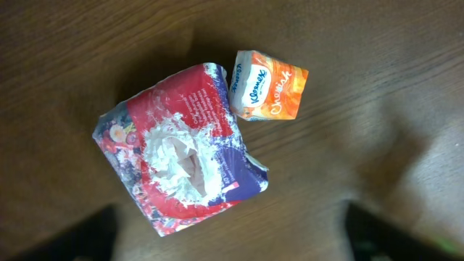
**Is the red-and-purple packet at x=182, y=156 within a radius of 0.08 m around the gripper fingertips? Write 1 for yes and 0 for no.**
0

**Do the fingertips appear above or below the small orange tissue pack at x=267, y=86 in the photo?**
In the photo, the fingertips are below the small orange tissue pack at x=267, y=86.

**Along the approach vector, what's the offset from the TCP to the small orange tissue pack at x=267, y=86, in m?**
0.129 m from the fingertips.

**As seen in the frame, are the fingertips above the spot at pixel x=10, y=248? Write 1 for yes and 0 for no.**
1.

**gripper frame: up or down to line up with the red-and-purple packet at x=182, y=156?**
You'd move down.

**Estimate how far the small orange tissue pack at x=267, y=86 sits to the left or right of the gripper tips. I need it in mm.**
About 31 mm right, I think.

